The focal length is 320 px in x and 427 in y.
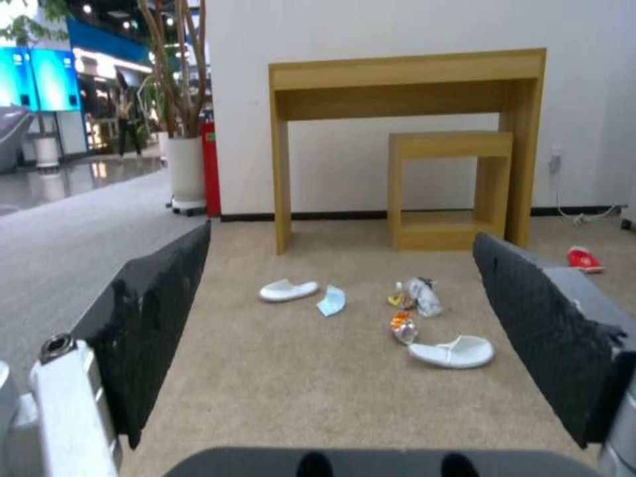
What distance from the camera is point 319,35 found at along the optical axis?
83.03 inches

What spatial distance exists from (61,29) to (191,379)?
24.179 feet

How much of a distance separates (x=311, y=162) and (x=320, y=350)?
1.437m

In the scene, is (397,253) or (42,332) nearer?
(42,332)

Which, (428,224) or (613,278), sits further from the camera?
(428,224)

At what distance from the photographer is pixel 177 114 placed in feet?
8.680

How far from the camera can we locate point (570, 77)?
203.0 cm

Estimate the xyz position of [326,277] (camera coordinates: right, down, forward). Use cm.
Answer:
(3.3, 12.2, 150.0)

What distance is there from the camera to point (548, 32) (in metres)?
1.992

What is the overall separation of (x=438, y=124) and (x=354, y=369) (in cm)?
165.1

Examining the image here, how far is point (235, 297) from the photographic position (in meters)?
1.370

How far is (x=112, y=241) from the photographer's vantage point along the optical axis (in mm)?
2145

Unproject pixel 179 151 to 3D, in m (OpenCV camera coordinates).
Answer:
(-1.082, -0.530, 2.492)

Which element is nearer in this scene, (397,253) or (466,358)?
(466,358)

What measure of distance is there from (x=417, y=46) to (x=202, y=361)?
190.9cm

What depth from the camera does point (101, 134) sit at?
6520 millimetres

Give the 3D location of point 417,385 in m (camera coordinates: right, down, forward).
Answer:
(0.265, 0.290, 0.872)

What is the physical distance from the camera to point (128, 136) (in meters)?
6.551

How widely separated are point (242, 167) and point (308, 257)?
35.38 inches

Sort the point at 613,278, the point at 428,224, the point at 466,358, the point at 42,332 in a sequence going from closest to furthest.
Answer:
1. the point at 466,358
2. the point at 42,332
3. the point at 613,278
4. the point at 428,224

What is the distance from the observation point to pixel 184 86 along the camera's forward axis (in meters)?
2.584

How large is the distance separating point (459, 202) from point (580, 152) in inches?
31.51

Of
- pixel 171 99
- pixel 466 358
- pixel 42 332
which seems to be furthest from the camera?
pixel 171 99
